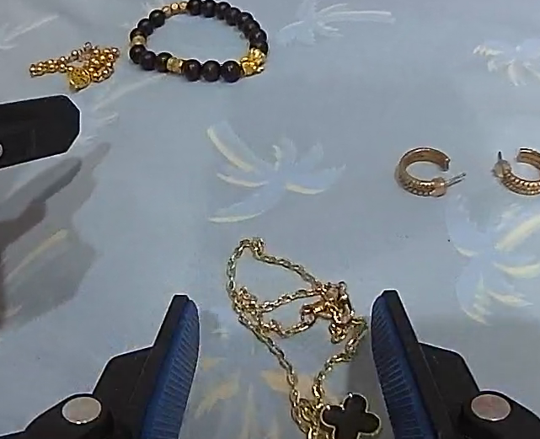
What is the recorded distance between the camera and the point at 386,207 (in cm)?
15.4

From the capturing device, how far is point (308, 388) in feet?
0.410

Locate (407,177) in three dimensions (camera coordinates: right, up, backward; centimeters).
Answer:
(4.3, 1.3, -15.8)

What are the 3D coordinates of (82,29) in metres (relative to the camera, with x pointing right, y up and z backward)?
(-0.098, 0.096, -0.244)

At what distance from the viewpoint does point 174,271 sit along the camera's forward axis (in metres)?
0.151

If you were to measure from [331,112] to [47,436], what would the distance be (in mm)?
145

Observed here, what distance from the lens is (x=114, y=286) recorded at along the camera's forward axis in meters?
0.150

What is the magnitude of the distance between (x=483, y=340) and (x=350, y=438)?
0.043 m

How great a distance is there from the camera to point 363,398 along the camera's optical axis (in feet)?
0.396

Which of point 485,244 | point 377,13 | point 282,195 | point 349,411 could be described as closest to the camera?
point 349,411

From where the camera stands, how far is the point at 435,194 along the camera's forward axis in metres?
0.155

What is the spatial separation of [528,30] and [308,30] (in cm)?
10.0

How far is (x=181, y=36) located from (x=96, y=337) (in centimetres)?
14.5

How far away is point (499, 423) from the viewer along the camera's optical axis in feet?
0.238

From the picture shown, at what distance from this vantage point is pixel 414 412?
0.267 ft

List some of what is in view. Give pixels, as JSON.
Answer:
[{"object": "fine gold chain necklace", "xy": [296, 332]}]

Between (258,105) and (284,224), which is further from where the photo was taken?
(258,105)

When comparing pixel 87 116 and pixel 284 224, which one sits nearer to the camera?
pixel 284 224
